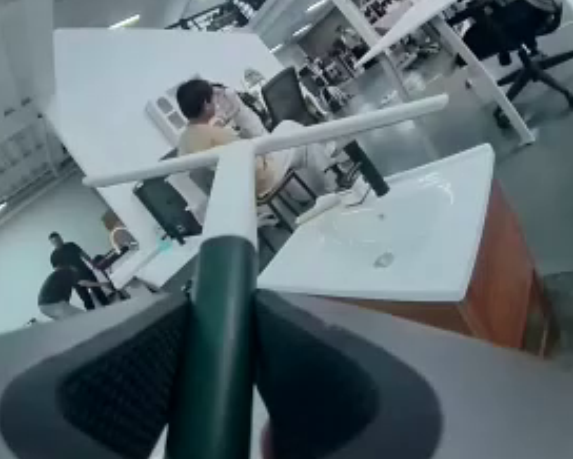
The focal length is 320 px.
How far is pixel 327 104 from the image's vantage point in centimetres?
504.5

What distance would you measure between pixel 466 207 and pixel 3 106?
3.66 meters

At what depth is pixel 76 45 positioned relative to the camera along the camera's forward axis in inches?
115.48

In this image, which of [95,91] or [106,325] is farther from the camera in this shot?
[95,91]

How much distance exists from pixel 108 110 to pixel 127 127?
0.31 meters

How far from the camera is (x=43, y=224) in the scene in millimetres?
4131

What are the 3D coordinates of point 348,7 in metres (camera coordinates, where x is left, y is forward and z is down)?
(-1.356, 5.086, -4.076)

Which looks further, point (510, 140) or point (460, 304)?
point (510, 140)

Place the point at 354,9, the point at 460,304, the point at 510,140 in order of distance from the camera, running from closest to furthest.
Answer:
the point at 460,304
the point at 510,140
the point at 354,9

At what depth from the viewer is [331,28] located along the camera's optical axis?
5780mm

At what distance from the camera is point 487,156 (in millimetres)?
663

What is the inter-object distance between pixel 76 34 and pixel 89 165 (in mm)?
1925

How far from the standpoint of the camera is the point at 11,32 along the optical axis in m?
1.48

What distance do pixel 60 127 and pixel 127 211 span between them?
45.76 inches

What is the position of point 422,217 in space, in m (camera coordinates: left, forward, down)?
(-0.301, 0.711, -0.017)

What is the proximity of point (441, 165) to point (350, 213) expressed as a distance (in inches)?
11.22

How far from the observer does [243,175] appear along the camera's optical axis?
14.6 cm

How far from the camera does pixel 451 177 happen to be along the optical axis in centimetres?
71.6

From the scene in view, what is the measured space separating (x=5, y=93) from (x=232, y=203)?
3431mm

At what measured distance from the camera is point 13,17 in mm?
1317

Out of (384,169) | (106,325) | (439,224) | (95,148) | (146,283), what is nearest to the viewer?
(106,325)

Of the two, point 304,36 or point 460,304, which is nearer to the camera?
point 460,304

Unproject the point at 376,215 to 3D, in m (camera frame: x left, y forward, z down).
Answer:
(-0.239, 0.867, -0.031)
